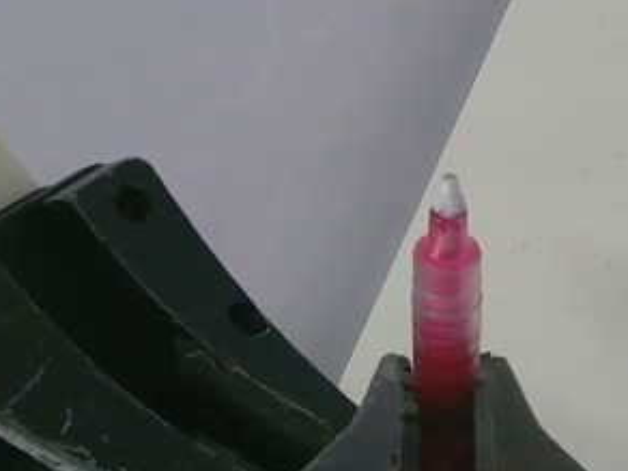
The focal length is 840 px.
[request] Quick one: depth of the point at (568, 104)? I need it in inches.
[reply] 22.7 in
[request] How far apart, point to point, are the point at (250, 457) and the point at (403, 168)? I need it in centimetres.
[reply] 64.3 cm
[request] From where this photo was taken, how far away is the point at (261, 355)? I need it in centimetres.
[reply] 17.2 cm
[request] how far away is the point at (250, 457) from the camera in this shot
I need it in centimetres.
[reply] 16.6 cm
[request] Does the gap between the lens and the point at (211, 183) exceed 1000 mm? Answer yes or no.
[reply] no
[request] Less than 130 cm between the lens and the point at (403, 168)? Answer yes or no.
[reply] yes
